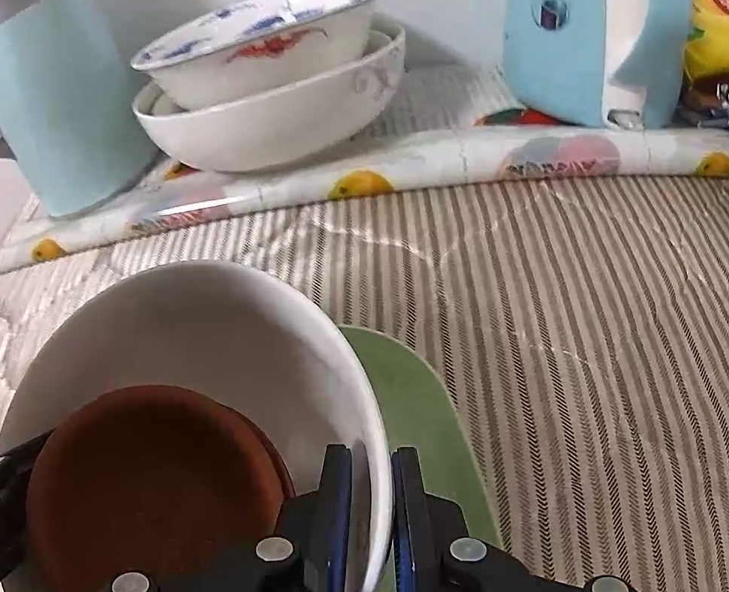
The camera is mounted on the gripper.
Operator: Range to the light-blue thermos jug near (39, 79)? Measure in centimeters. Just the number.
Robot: 24.8
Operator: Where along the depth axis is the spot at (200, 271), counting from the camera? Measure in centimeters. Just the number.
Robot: 12.2
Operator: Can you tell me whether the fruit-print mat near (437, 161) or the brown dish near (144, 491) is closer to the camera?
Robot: brown dish
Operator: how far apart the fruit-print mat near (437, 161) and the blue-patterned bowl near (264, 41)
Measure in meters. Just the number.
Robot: 0.120
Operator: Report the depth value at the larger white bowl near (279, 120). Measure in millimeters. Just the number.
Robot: 240
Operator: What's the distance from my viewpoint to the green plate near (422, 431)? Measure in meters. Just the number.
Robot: 0.142
